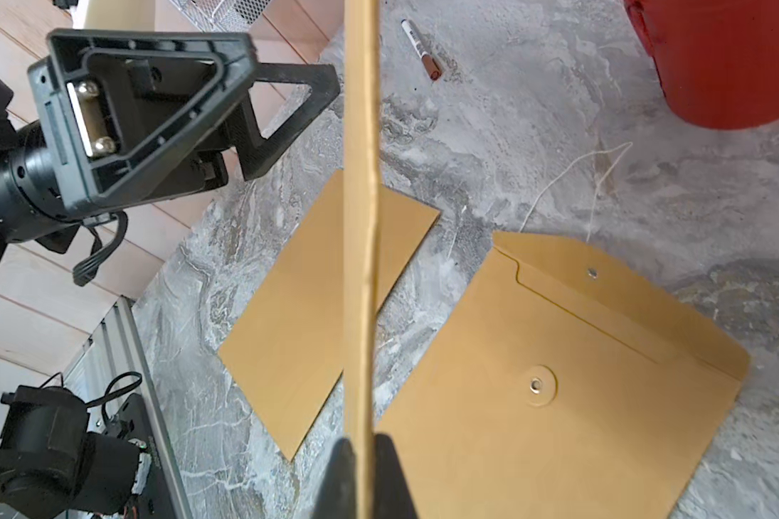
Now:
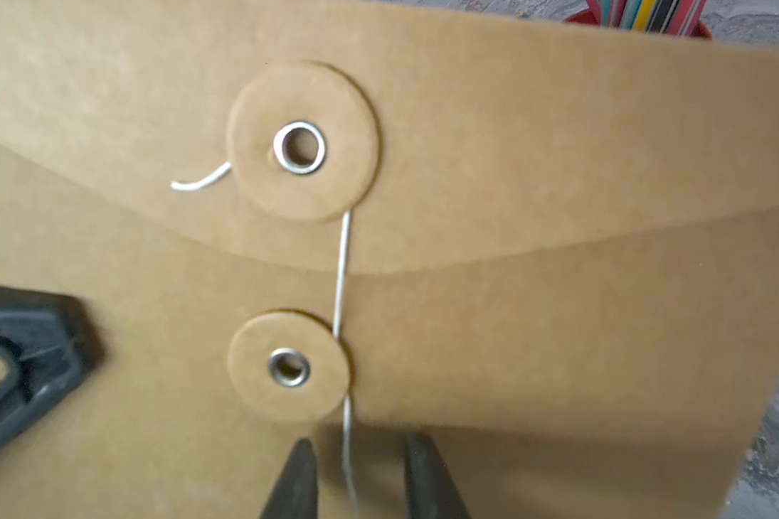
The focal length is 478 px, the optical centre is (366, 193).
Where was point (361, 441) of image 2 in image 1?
moved
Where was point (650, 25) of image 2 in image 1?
out of view
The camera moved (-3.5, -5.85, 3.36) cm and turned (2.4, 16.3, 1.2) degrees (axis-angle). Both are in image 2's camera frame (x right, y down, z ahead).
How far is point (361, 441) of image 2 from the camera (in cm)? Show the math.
In image 1: it moved, so can't triangulate
Estimated depth ≈ 9.5 cm
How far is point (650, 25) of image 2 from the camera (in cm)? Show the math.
In image 1: out of view, so can't triangulate
Estimated depth ≈ 25.3 cm
